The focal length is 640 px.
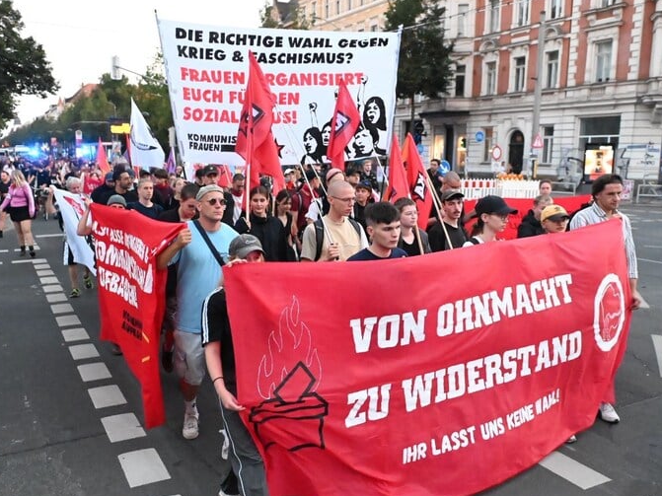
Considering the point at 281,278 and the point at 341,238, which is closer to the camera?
the point at 281,278

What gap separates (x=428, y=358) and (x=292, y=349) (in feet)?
2.90

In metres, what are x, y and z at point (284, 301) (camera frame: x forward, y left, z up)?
(3.46, 0.25, -0.29)

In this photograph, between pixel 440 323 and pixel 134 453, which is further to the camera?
pixel 134 453

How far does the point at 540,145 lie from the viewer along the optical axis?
27.5m

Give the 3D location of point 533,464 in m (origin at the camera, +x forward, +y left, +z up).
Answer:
(4.34, -1.38, -1.48)

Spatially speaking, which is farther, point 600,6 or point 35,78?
point 35,78

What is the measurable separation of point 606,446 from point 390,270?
2.41 m

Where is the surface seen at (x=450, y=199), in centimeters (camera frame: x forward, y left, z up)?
(604, -111, 45)

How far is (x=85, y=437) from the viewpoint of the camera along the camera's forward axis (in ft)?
16.0

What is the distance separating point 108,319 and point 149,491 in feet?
8.25

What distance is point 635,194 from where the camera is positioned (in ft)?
101

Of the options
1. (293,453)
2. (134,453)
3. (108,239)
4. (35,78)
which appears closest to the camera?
(293,453)

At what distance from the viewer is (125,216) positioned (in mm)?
5581

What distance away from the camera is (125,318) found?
5.50 meters

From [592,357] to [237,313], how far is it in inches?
114

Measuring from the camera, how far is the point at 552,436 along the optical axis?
454cm

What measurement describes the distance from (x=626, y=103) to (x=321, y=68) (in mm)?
29352

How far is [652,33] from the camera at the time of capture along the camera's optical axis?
3195 cm

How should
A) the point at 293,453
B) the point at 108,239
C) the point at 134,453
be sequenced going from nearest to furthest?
the point at 293,453, the point at 134,453, the point at 108,239

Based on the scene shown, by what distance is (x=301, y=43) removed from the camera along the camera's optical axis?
842 cm

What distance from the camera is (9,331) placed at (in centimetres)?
772

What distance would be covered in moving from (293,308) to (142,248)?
209cm
